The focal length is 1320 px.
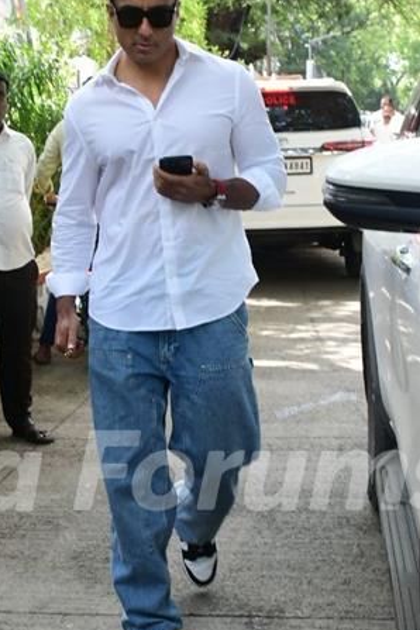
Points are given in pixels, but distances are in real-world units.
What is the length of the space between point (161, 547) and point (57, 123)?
661cm

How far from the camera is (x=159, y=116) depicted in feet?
12.3

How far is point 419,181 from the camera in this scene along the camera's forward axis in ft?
8.41

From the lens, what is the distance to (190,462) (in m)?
3.95

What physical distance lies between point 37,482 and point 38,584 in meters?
1.37

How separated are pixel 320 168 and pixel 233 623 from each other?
861 centimetres

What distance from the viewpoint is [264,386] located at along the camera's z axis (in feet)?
26.5

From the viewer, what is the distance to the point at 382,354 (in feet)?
14.7

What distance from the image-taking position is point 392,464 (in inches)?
168

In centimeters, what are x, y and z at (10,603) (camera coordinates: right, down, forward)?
(-69, 100, 458)

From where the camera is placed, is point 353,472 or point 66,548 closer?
point 66,548

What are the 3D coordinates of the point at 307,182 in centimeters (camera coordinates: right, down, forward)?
(92, -125, 1251)

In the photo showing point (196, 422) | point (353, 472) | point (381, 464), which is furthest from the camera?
point (353, 472)

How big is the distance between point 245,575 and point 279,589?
18 cm

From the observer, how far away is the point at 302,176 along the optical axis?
41.0 ft

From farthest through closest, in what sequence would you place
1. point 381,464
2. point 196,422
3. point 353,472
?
point 353,472, point 381,464, point 196,422

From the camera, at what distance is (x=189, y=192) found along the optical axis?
3.62m

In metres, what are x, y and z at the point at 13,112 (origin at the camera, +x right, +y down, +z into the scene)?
(-1.41, -1.45, 9.36)

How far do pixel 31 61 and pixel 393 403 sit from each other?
6503mm

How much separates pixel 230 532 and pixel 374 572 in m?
0.70

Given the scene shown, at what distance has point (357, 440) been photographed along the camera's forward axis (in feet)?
22.1

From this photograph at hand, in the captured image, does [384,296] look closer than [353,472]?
Yes
